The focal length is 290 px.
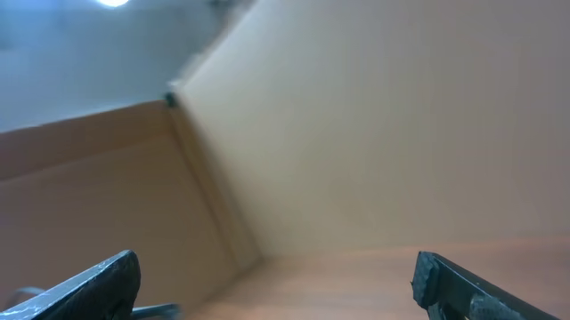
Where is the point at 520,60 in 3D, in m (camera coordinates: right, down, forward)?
(0.381, -0.159, 0.456)

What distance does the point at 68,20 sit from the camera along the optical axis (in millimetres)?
2163

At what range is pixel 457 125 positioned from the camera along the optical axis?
55.0cm

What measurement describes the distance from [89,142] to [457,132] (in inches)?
41.40

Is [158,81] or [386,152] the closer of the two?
[386,152]

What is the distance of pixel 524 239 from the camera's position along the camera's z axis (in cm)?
52.4

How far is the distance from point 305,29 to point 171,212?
74.3 cm

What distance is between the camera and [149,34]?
253.5 cm

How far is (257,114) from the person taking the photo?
3.018 feet

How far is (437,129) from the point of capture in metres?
0.57

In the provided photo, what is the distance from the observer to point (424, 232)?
0.67 metres

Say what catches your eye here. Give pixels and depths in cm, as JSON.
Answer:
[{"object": "pale wall", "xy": [374, 133], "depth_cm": 67.2}]

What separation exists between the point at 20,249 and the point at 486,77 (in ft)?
3.71

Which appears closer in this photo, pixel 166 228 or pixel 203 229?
pixel 166 228

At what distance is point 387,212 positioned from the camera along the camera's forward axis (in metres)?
0.72

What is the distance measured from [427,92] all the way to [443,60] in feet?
0.20

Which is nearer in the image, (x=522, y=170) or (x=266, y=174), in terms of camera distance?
(x=522, y=170)

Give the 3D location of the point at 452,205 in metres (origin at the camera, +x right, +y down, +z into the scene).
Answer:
(0.361, 0.098, 0.606)
